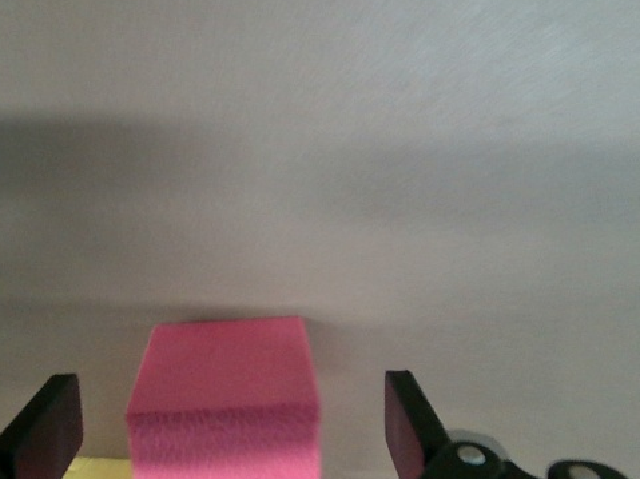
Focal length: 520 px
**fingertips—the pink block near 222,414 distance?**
1.3 centimeters

